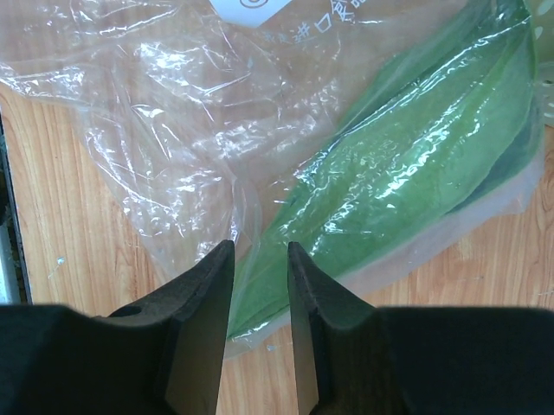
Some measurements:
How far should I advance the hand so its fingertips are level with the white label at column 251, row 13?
5.0 inches
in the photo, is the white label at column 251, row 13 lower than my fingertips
no
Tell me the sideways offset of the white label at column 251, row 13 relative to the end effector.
left by 0.3 inches
